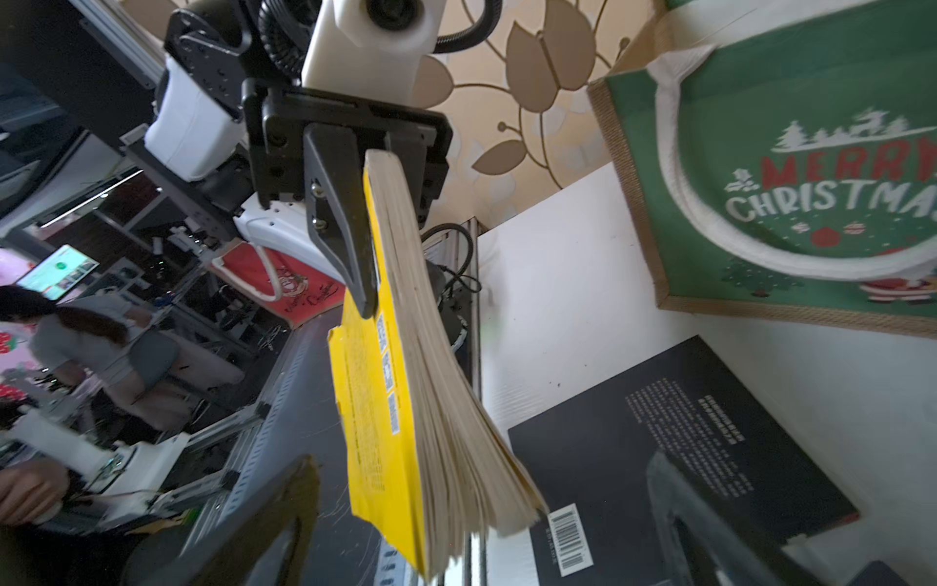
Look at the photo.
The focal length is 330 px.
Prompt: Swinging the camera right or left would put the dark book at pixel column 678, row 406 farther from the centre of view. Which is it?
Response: Left

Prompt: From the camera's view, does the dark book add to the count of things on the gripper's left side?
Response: No

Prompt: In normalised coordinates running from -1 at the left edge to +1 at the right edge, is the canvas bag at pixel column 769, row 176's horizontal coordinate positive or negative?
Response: Positive

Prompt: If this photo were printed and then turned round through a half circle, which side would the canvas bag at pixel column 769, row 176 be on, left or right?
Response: Left

